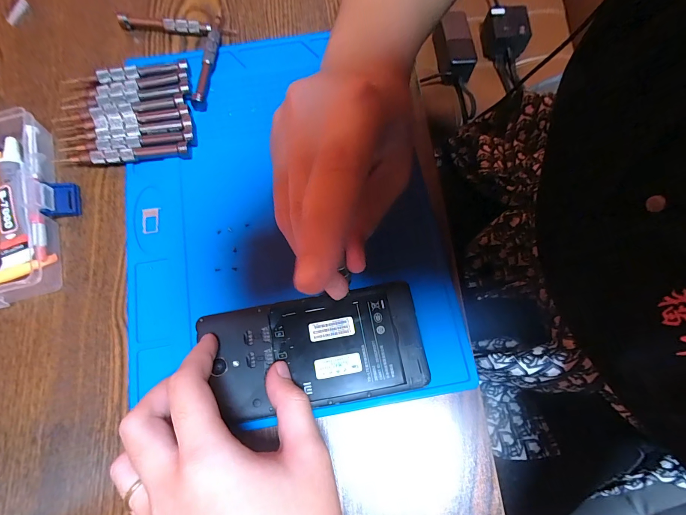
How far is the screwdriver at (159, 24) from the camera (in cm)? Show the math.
Edge pixels: (118, 23), (212, 30)
Real size across the view ≈ 8.5 cm
Size in the image = √((212 - 118)² + (30 - 23)²) = 94 px
Focal length ≈ 330 px
Distance from the camera = focal length × real size / size in the image = 330 × 8.5 / 94 = 29.8 cm
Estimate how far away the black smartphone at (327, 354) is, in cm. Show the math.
Edge pixels: (210, 380), (420, 335)
Real size across the view ≈ 14.4 cm
Size in the image = √((420 - 210)² + (380 - 335)²) = 215 px
Distance from the camera = focal length × real size / size in the image = 330 × 14.4 / 215 = 22.1 cm
